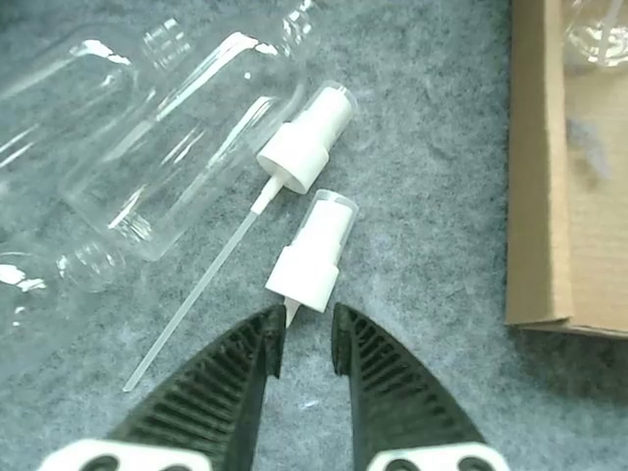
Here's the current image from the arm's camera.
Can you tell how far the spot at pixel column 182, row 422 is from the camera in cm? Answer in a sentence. The camera is 8.3 centimeters from the spot at pixel column 182, row 422.
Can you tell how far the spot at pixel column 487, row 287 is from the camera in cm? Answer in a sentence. The camera is 16.2 centimeters from the spot at pixel column 487, row 287.
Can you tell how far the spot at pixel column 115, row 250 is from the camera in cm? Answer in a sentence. The camera is 17.8 centimeters from the spot at pixel column 115, row 250.
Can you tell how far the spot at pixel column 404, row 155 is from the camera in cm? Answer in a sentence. The camera is 17.6 centimeters from the spot at pixel column 404, row 155.
